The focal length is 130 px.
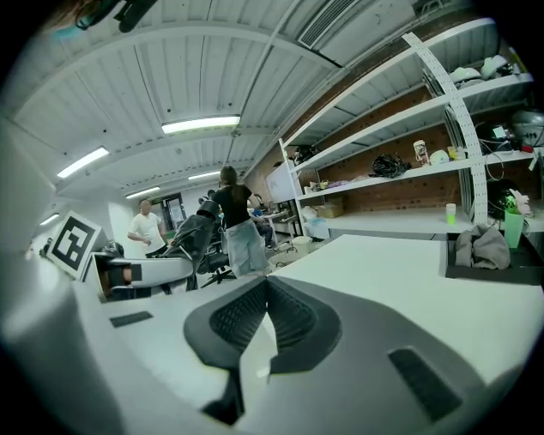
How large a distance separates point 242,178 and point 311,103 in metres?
4.488

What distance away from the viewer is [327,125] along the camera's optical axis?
4.576 ft

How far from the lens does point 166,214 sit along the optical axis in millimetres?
4094

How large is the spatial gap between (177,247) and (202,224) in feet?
0.173

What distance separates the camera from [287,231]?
12.106ft

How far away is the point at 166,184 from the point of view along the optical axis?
11.947ft

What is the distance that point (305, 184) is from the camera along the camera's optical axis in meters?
2.523

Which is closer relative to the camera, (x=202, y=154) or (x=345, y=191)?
(x=345, y=191)

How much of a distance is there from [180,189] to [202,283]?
377.5 centimetres

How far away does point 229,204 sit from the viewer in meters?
1.256

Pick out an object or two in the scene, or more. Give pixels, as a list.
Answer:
- table (400,272)

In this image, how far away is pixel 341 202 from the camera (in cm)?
173.6

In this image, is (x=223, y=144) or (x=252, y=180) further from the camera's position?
(x=252, y=180)

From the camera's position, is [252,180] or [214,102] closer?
[214,102]

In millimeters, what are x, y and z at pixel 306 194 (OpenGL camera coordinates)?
(476, 316, -1719)

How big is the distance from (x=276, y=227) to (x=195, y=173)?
3.240 metres

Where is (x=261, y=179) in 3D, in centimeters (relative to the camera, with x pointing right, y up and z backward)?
(-36.8, 129.8, -431.7)

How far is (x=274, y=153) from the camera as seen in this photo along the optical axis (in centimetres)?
318.4
